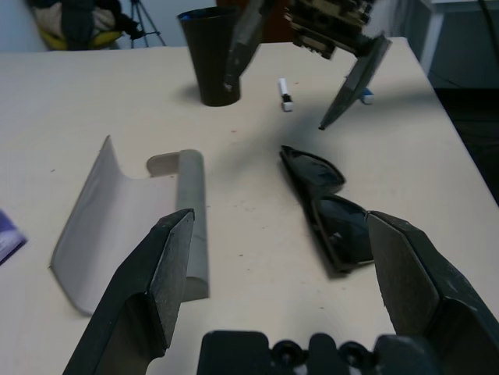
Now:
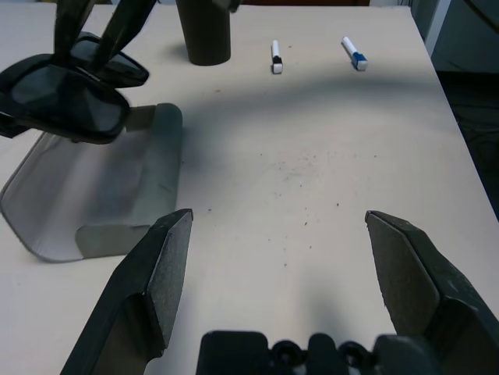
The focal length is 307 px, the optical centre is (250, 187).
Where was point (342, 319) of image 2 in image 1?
hidden
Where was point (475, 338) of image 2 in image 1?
on the gripper
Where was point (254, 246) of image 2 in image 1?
[286, 288]
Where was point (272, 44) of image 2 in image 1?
[279, 81]
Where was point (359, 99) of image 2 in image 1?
[370, 133]
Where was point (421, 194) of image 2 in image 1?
[441, 228]
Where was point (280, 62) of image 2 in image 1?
[289, 99]
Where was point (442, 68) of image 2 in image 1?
[440, 86]
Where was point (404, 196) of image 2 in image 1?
[425, 230]
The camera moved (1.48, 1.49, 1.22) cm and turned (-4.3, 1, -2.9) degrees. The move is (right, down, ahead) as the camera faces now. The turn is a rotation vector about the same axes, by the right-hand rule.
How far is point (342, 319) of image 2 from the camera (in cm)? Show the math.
Match in image 1: hidden, so can't triangulate
Estimated depth ~ 15.3 cm
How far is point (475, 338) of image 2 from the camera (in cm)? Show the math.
Match in image 1: it moves with the camera, so can't triangulate
Estimated depth ~ 6.5 cm
